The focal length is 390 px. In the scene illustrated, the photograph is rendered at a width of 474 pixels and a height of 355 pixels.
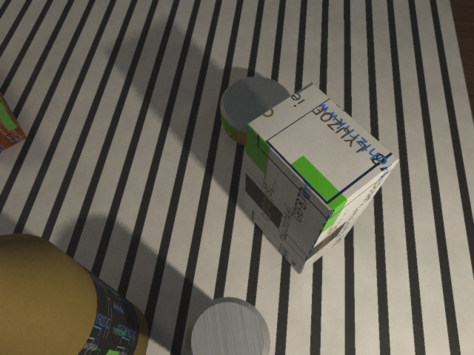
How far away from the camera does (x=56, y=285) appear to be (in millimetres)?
193

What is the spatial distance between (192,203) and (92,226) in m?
0.109

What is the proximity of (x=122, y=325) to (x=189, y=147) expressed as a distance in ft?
0.764

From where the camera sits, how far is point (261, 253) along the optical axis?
0.403 metres

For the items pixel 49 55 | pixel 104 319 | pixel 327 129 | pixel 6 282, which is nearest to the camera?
pixel 6 282

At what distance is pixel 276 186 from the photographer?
0.304 metres

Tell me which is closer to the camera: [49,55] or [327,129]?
[327,129]

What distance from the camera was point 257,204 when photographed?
37.4cm

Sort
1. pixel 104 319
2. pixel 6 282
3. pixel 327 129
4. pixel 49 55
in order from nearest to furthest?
pixel 6 282, pixel 104 319, pixel 327 129, pixel 49 55

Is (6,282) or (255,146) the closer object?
(6,282)

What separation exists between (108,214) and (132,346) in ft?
0.515

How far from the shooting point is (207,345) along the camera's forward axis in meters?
0.238

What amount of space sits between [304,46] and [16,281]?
47.2 cm

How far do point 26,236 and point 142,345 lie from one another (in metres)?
0.179

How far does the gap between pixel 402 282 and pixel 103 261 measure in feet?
0.994

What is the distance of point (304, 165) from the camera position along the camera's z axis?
0.266m

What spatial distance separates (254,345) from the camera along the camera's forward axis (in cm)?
23.8

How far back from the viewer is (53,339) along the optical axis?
0.623 feet

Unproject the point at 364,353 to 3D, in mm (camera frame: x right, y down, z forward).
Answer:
(117, 162, 357)

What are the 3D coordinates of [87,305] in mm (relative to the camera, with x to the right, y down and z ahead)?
(-84, 72, 219)

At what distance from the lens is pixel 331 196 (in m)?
0.255

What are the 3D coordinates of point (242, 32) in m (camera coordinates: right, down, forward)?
(0.008, -0.206, 0.554)

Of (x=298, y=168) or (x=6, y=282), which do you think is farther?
(x=298, y=168)
